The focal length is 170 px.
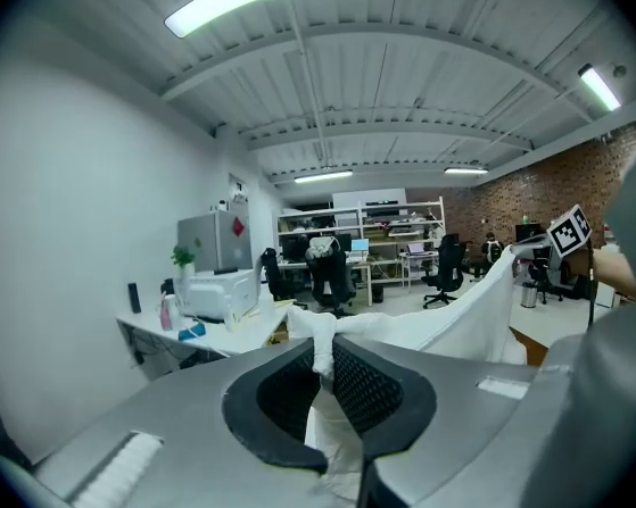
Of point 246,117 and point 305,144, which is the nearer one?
point 246,117

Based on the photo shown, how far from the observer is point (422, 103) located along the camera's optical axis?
1541mm

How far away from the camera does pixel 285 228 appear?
151.09 inches

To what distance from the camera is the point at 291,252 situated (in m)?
3.543

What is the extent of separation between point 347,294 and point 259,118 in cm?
256.8

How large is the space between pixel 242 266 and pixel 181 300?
2.596ft

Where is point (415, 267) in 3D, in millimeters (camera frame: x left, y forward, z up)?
(-2164, 3489, -314)

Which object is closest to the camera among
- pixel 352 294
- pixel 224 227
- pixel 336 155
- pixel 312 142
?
pixel 224 227

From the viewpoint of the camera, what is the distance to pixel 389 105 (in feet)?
5.438

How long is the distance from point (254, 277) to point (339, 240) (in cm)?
238.9

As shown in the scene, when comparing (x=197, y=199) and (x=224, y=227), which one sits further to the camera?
(x=197, y=199)

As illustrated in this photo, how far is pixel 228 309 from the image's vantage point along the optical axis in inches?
28.87

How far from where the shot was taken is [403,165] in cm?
340.8

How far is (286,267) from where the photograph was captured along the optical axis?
10.911ft

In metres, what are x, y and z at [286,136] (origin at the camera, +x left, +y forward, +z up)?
(0.474, 2.212, 1.754)

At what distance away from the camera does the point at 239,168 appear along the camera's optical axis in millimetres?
2093

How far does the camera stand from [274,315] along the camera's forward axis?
2.876 ft

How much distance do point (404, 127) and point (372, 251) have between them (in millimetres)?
2614

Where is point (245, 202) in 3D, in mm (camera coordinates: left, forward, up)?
(1037, 2252, 726)

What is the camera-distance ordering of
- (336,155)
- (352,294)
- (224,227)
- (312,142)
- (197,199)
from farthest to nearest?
1. (336,155)
2. (312,142)
3. (352,294)
4. (197,199)
5. (224,227)

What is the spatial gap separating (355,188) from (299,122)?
2326mm

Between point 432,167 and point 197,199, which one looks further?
point 432,167

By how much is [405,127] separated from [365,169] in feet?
5.112
